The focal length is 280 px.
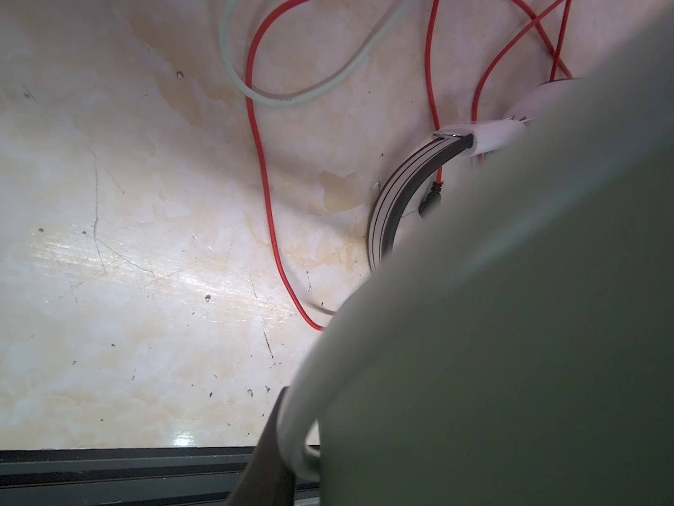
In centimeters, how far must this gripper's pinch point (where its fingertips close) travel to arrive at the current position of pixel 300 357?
15.3

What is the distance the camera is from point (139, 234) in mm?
154

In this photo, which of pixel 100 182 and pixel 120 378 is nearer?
pixel 100 182

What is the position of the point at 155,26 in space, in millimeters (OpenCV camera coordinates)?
(-90, -104, 128)

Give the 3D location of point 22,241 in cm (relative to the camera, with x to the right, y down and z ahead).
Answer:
(-15.9, -0.5, 13.1)

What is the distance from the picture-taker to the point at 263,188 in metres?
0.180

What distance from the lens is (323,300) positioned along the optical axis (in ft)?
0.767

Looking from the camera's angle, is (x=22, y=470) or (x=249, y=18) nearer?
(x=249, y=18)

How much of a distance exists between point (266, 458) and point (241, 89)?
164 millimetres

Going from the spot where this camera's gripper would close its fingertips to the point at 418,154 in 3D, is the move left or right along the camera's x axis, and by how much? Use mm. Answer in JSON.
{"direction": "right", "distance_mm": 66}

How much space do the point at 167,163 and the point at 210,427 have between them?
19.1 cm

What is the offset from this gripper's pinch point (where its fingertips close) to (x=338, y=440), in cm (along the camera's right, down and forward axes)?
(0.8, -0.5, -2.7)

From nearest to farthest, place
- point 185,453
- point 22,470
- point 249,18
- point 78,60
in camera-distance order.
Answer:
point 78,60 → point 249,18 → point 22,470 → point 185,453

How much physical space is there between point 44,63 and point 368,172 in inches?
7.33

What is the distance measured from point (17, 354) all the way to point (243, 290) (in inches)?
4.93

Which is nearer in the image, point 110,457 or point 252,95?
point 252,95

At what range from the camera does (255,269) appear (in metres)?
0.196

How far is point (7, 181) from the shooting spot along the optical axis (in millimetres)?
121

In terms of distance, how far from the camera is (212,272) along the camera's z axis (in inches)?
7.18

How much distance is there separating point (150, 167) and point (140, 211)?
2.4 centimetres

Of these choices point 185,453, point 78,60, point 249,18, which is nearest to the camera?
point 78,60

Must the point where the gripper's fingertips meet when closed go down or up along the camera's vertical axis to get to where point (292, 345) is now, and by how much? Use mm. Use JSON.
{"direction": "down", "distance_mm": 24}

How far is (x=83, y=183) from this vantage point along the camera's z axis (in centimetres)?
13.5

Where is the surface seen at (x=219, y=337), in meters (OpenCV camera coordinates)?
(-0.085, 0.056, 0.200)

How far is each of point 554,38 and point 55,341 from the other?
1.416 ft

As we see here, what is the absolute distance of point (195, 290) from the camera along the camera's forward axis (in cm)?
18.1

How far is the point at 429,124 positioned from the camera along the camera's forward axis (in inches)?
8.85
